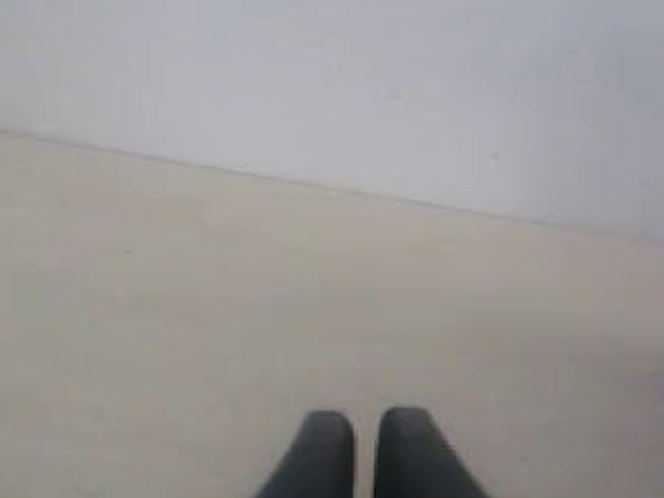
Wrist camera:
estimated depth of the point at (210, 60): 66.8 cm
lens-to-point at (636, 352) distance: 57.7 cm
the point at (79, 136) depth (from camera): 70.1 cm
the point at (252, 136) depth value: 69.6 cm
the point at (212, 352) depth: 50.2 cm
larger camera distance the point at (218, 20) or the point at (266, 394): the point at (218, 20)
